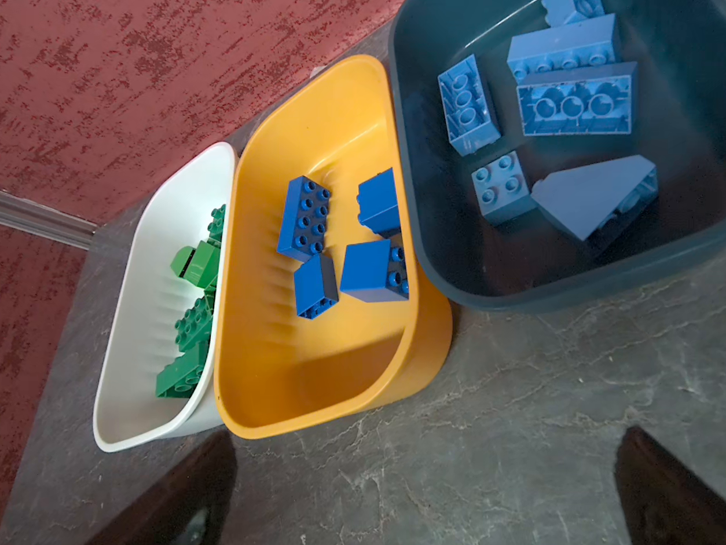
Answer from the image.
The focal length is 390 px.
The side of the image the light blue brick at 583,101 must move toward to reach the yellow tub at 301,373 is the left.
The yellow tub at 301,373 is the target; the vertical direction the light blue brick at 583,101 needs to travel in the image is down.
